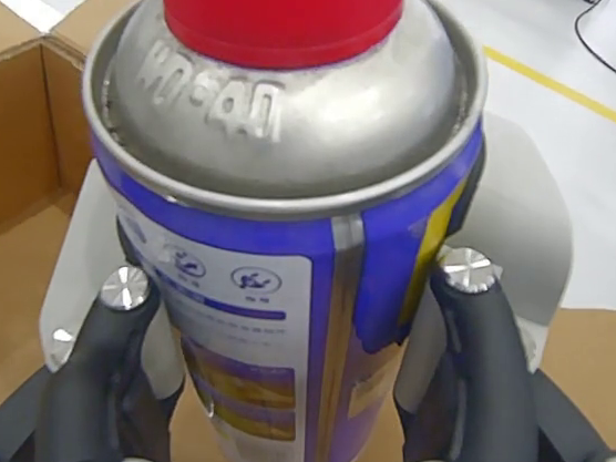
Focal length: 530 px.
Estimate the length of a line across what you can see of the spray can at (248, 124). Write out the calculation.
Physical size ~ 6.0 cm
Opposite edges: (98, 161), (483, 68)
Size in pixels = sqrt((483 - 98)**2 + (161 - 68)**2) = 396 px
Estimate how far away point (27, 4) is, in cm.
62.6
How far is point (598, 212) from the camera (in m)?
1.571
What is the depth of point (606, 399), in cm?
17.9
